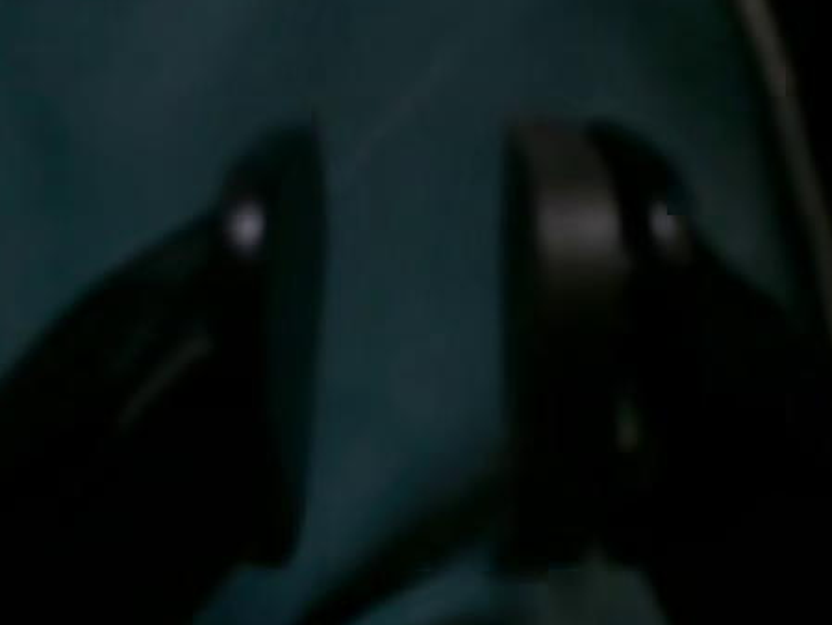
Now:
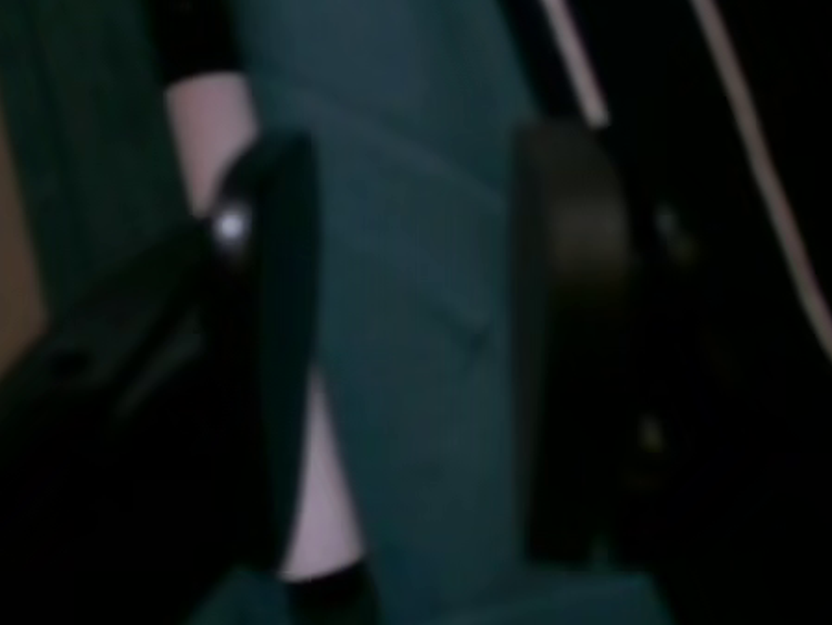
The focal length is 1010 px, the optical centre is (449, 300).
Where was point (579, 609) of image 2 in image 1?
out of view
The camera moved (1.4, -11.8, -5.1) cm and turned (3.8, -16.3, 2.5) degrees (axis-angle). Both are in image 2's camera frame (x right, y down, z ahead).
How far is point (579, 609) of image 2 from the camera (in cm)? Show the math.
In image 1: out of view, so can't triangulate
Estimated depth ≈ 20.0 cm
